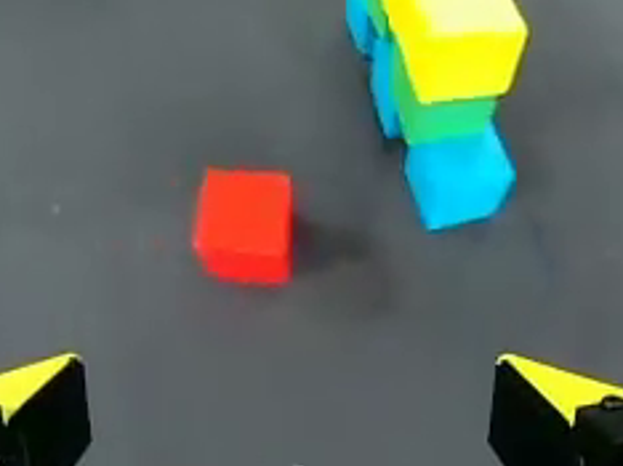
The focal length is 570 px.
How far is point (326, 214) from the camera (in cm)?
21.6
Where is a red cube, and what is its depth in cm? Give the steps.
Pixel: (243, 233)
Endpoints: (195, 224), (291, 229)
Size in pixels = √((291 − 195)² + (229 − 224)²) = 96 px
Actual size ≈ 3.2 cm
Depth = focal length × actual size ÷ size in pixels = 570 × 3.2 ÷ 96 = 19.0 cm
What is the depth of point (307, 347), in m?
0.19
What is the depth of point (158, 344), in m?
0.19
